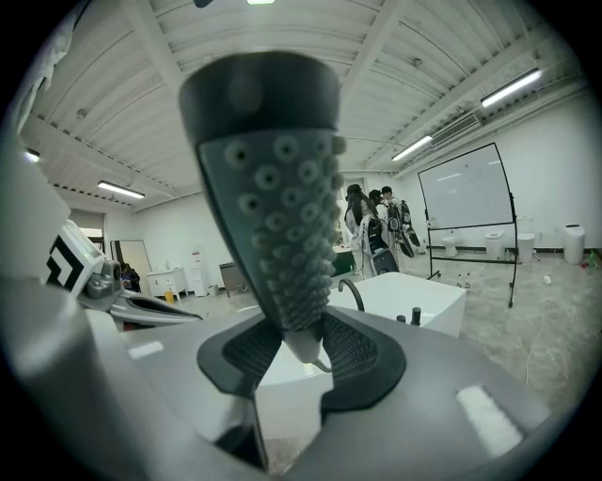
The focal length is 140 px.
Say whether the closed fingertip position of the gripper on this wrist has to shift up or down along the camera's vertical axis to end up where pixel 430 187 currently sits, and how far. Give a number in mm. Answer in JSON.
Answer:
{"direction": "up", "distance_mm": 793}

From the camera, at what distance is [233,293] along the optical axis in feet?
9.730

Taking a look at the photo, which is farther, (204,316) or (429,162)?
(429,162)

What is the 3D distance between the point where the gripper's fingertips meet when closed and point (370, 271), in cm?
159.6

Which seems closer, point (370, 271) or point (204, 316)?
point (370, 271)

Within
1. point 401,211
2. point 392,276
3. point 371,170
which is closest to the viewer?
point 392,276

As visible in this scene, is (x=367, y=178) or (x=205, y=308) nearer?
(x=205, y=308)

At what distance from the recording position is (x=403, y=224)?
2.137 m

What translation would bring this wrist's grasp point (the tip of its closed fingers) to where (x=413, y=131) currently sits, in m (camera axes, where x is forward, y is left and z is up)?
(1.802, -2.059, 2.080)

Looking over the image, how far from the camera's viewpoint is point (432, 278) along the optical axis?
1.787m

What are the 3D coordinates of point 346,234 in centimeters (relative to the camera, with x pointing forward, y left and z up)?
(418.5, -126.3, 14.1)

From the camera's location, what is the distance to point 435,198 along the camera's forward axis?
60.88 inches

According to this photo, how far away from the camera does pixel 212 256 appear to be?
3226 millimetres

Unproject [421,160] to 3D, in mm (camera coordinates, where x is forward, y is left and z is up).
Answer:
(2786, -3037, 2051)

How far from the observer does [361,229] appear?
1.443 metres

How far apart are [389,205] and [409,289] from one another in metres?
1.283

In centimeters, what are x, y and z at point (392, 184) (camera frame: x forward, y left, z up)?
(401.2, -284.3, 176.4)

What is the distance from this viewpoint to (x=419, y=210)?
11.384 feet

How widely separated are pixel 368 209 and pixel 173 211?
4.563 meters

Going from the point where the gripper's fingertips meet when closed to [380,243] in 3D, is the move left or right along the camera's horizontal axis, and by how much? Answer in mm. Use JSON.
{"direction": "right", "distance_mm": 834}

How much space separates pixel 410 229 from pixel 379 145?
83.83 inches

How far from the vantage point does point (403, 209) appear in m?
2.123

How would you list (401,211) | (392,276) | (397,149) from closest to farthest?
(392,276) → (401,211) → (397,149)

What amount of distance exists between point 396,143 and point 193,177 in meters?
4.618

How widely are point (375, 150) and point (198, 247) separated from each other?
5.109 meters

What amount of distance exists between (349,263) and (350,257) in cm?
13.2

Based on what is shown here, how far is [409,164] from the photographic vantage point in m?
3.424
